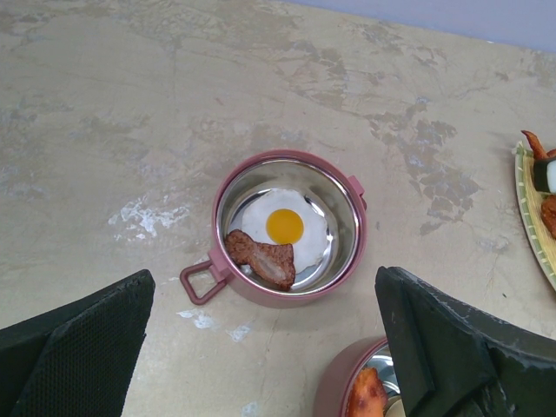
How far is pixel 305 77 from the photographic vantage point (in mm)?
490

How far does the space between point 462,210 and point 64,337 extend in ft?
1.518

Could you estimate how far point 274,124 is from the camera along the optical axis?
0.455 meters

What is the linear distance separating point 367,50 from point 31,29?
1.400ft

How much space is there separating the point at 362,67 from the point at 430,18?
0.495 feet

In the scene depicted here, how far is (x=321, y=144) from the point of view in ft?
1.494

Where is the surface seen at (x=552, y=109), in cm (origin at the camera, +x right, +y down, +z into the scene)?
(42.0, -15.2, 55.1)

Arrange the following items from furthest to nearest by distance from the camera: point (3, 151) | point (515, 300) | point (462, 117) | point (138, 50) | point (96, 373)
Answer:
1. point (462, 117)
2. point (138, 50)
3. point (515, 300)
4. point (3, 151)
5. point (96, 373)

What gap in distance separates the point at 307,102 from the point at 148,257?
0.268m

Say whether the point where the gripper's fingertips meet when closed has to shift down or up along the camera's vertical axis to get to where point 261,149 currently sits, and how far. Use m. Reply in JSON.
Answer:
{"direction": "up", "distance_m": 0.094}

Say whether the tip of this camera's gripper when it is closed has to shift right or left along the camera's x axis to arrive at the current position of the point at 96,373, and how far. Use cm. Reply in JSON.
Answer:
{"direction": "left", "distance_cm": 4.6}

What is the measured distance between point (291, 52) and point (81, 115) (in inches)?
10.72

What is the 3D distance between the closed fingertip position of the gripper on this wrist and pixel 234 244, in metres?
0.228

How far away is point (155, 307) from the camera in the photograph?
35.6 cm

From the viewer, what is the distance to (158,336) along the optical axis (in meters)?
0.347

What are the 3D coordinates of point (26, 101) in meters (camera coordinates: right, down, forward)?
(-0.273, -0.116, 0.412)

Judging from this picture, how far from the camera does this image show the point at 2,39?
1.432 ft

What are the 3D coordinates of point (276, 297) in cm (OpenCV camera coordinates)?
(-0.1, 7.6, 31.9)

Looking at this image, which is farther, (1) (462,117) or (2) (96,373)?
(1) (462,117)

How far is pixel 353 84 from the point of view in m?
0.500

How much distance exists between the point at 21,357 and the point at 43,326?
17mm

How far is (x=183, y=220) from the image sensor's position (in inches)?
15.41

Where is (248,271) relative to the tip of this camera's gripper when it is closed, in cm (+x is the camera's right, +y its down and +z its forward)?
(-2.7, 3.7, 22.7)

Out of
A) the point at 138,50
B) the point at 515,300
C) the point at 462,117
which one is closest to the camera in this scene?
the point at 515,300

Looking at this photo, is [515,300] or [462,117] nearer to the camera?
[515,300]

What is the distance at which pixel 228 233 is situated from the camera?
0.385 metres

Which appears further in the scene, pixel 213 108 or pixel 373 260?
pixel 213 108
